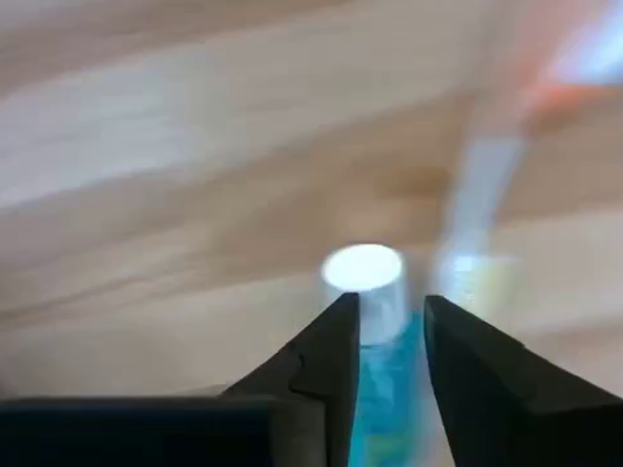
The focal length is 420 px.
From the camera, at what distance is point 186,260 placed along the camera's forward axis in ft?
0.449

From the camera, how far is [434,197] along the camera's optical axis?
11.7cm

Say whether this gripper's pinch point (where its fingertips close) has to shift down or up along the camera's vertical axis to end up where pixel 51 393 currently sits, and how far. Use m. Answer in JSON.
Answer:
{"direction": "down", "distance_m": 0.044}

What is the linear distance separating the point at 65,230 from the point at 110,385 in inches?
2.83

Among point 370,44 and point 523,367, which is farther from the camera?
point 370,44

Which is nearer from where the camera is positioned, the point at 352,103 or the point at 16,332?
the point at 352,103

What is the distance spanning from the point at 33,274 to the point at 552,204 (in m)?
0.163

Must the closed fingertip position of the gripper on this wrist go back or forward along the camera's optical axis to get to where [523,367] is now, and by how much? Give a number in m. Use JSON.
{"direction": "back", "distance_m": 0.044}

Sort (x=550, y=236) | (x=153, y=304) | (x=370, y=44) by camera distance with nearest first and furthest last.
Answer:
1. (x=370, y=44)
2. (x=550, y=236)
3. (x=153, y=304)

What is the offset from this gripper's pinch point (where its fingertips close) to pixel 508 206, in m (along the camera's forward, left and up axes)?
(0.009, -0.036, 0.028)

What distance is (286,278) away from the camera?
0.137 metres

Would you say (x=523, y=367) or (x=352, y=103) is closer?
(x=523, y=367)

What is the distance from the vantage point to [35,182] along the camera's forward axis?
0.416ft

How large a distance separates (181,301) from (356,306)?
0.237 ft

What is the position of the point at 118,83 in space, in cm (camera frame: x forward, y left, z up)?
(11.0, 4.8, 3.7)

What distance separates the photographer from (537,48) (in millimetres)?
95

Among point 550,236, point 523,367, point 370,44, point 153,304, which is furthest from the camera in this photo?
point 153,304

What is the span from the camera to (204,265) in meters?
0.137

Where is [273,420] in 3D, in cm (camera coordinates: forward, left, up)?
(3.6, 0.3, -1.6)

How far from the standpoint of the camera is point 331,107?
0.107 m

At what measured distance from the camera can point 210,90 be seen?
10.8 centimetres

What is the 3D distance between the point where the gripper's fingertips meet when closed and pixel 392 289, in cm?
1.4

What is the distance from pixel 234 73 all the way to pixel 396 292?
7.3cm

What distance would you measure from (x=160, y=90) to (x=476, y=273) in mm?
104

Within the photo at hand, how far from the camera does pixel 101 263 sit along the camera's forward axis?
0.140 meters

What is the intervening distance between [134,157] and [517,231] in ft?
0.365

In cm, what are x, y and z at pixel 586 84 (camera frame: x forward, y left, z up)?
(9.7, -6.8, 3.7)
